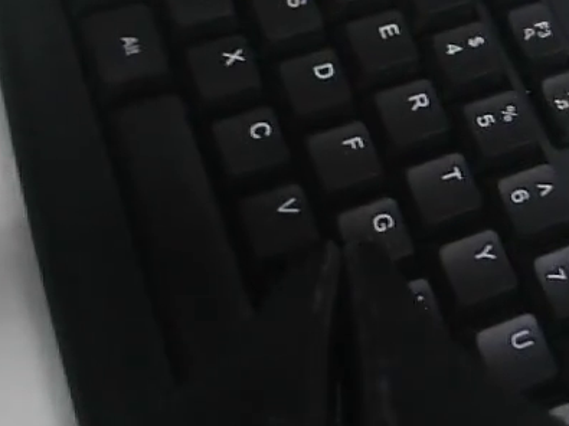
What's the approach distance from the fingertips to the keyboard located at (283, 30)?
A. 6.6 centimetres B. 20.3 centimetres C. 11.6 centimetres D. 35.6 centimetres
A
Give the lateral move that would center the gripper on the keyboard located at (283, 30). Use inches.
Left by 0.5 inches
